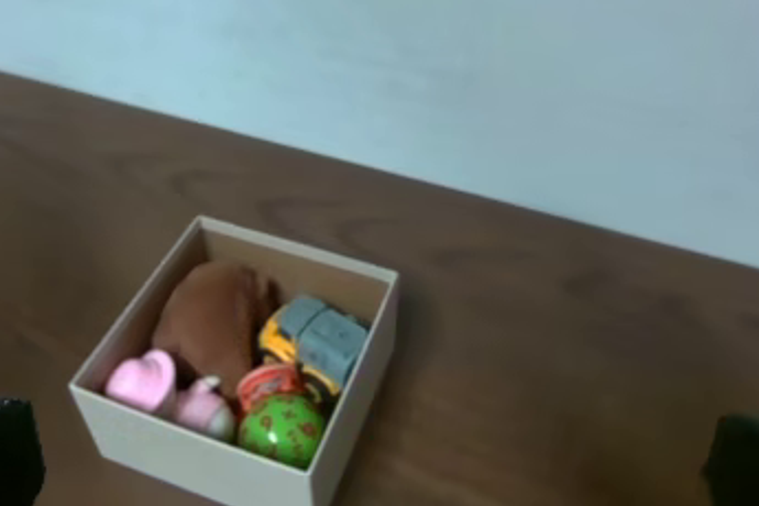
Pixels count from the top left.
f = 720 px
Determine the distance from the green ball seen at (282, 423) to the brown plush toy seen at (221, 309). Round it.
Somewhere around 4 inches.
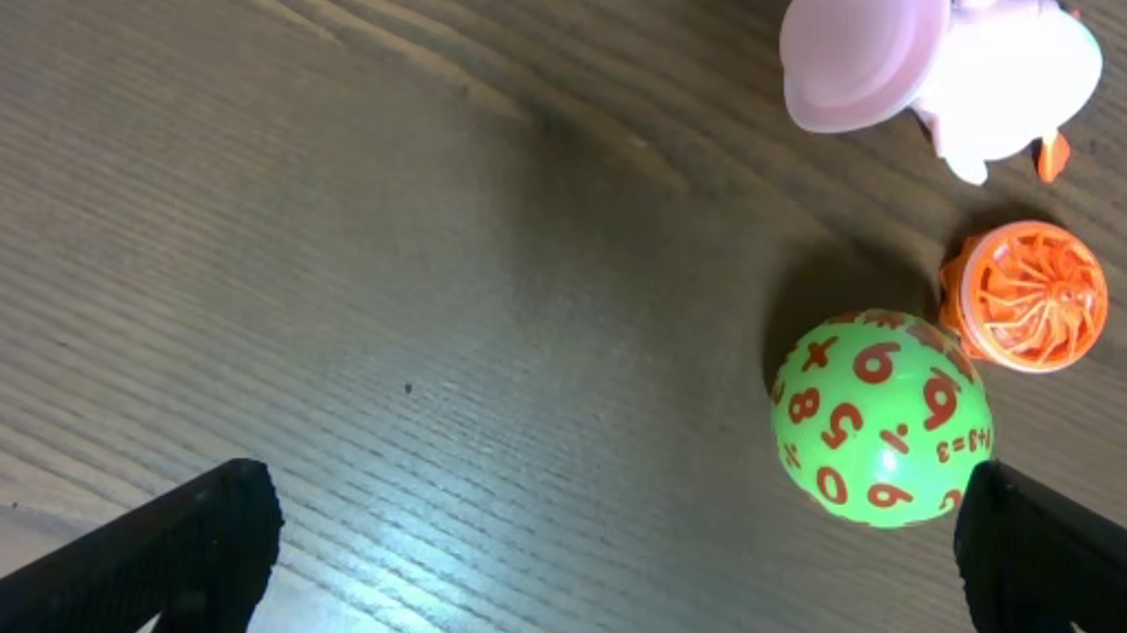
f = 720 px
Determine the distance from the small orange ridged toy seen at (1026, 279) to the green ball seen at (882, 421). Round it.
Somewhere around 4 inches.
